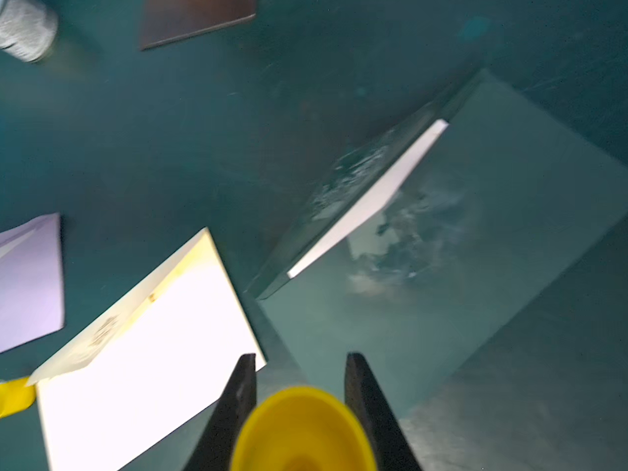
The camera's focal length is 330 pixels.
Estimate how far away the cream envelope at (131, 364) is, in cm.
27.6
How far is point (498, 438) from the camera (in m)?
0.183
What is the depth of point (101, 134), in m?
0.360
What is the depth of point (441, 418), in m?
0.195
